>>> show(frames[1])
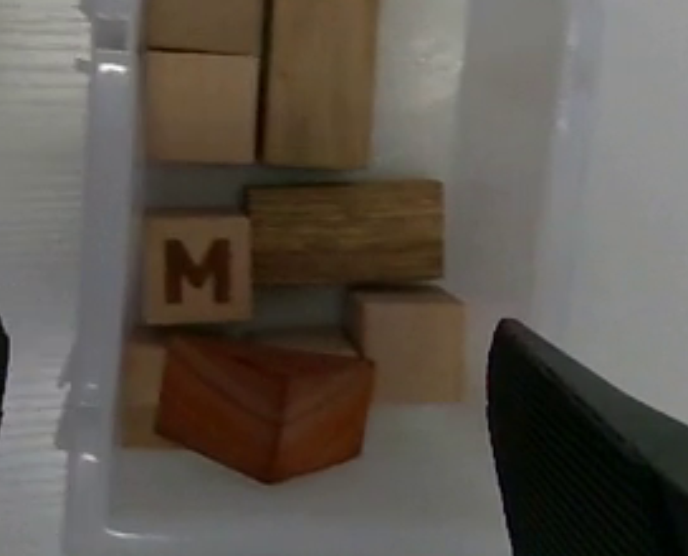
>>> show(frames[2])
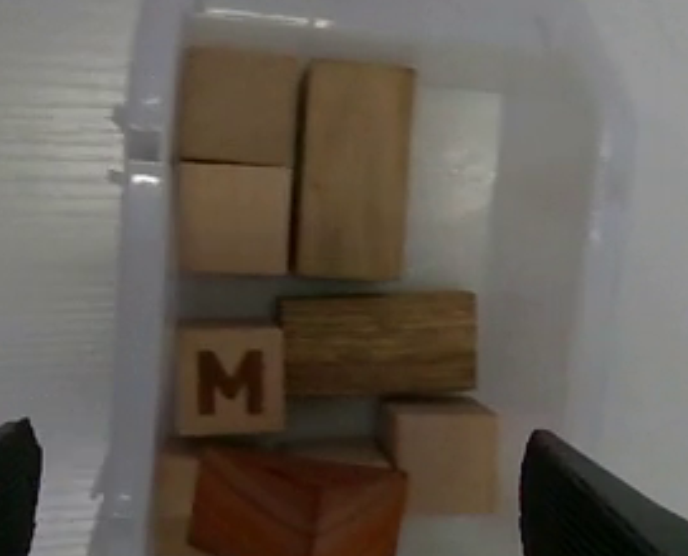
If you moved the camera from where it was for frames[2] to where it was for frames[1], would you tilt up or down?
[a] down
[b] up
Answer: a
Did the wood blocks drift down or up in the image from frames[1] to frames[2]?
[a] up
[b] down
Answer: b
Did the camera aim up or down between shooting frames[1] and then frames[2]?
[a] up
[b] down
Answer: a
